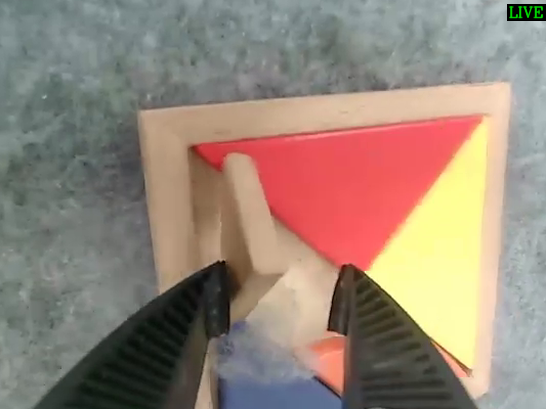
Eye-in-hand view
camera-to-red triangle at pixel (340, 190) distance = 141 millimeters
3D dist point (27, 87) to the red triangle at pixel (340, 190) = 88 millimeters
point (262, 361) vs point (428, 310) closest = point (262, 361)
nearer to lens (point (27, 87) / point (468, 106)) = point (27, 87)
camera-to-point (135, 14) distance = 115 millimeters
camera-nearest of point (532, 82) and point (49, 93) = point (49, 93)
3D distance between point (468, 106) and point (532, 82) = 35 millimeters
